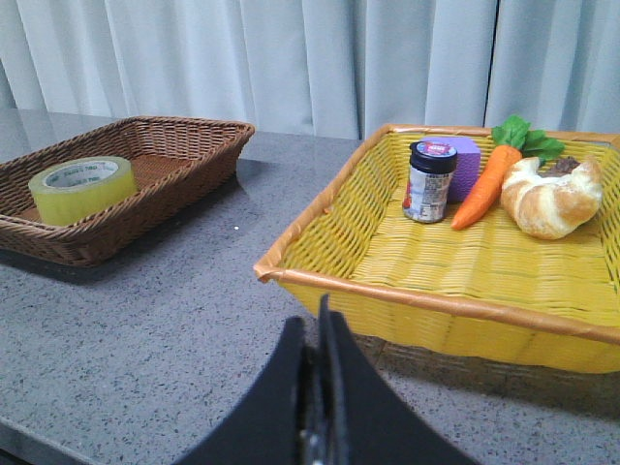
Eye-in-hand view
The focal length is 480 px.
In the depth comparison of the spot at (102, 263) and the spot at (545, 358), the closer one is the spot at (545, 358).
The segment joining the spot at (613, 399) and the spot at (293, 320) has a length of 303 millimetres.
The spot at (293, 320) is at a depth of 110 millimetres.
